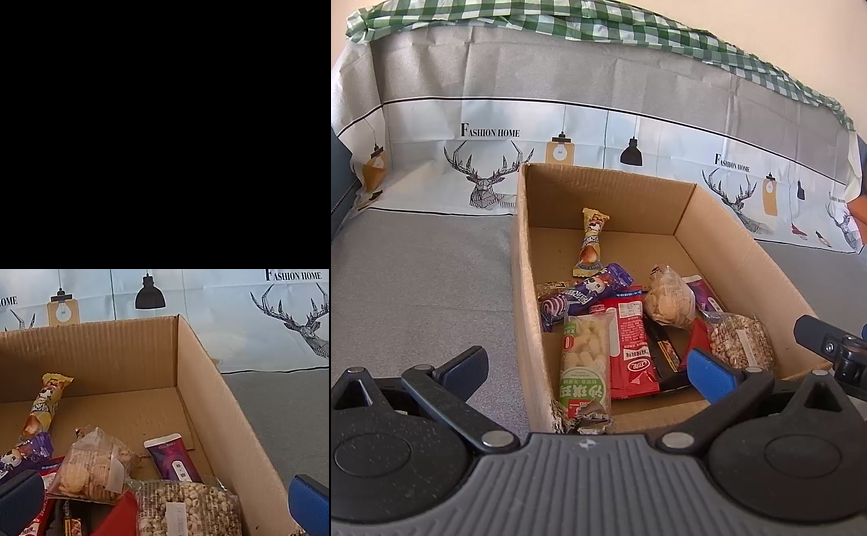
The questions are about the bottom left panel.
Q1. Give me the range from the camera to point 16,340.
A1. 17.4in.

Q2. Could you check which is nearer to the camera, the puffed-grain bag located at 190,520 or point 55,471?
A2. The puffed-grain bag located at 190,520.

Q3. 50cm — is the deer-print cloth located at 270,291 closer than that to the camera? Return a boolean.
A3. False

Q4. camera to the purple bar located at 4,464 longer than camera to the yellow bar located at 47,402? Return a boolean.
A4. False

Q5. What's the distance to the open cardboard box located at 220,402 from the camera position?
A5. 12.6in.

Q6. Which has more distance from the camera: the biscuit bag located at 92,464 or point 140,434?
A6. Point 140,434.

